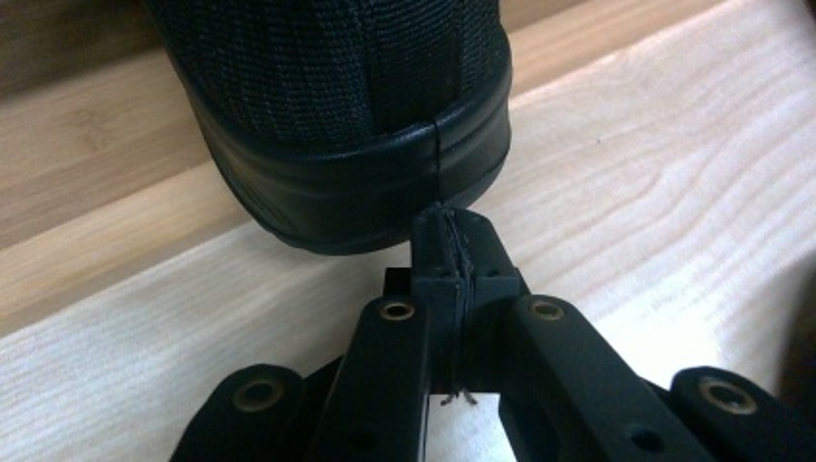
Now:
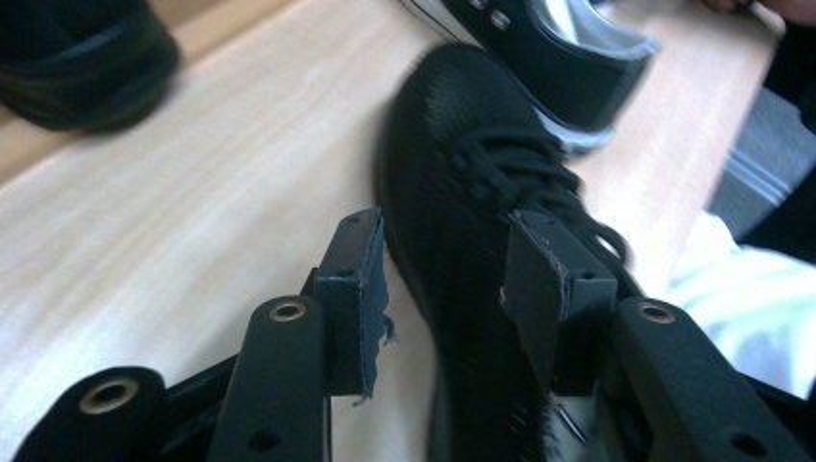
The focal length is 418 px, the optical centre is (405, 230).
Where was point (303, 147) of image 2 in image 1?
[646, 316]
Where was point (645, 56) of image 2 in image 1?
out of view
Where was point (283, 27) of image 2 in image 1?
[638, 73]
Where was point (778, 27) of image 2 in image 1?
out of view
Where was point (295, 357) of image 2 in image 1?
on the gripper
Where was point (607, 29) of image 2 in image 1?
out of view
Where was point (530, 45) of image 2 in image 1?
out of view
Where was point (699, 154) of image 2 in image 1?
out of view
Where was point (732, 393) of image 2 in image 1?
on the gripper
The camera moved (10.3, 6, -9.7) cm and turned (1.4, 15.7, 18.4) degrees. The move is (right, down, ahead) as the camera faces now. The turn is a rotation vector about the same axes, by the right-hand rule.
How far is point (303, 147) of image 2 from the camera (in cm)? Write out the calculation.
Match in image 1: (646, 316)
Lens distortion: small
Without the rotation = (646, 316) rotated by (-1.4, -15.7, -18.4) degrees = (527, 261)
Shift in x = 527 - 303 = 224 px
Pixels from centre = 527 - 405 = 122 px
Depth = (focal length * move right - pixels from centre * move ahead) / shift = (418 * 10.3 - 122 * (-9.7)) / 224 = (4305.4 - (-1183.4)) / 224 = 5488.8 / 224 = 24.5 cm
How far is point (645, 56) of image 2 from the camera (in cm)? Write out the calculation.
Match in image 1: out of view, so can't triangulate
Estimated depth ≈ 22.1 cm
